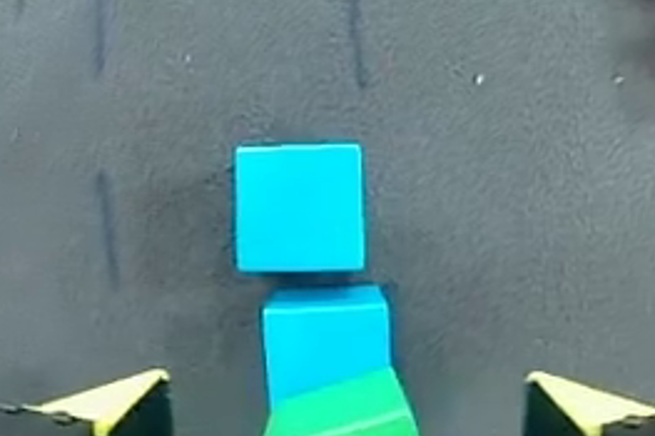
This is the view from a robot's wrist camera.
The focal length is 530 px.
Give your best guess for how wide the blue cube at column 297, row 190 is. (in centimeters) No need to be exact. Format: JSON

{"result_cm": 3}

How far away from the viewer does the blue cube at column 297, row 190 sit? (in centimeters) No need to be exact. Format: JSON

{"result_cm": 12}

